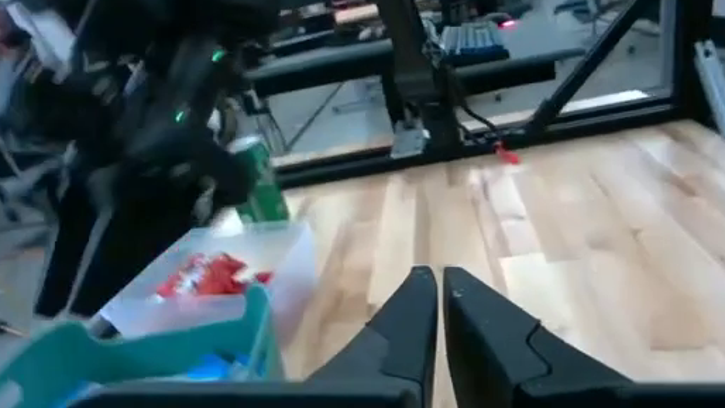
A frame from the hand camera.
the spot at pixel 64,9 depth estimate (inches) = 11
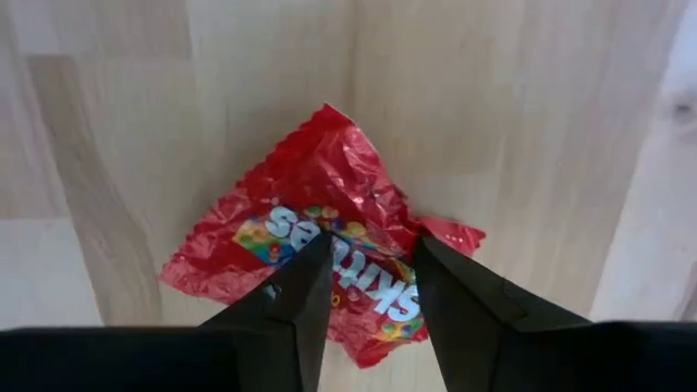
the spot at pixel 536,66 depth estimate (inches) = 4
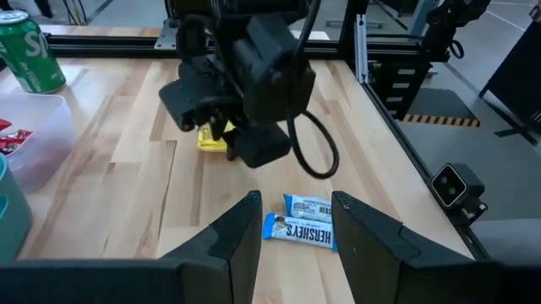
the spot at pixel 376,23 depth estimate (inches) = 121
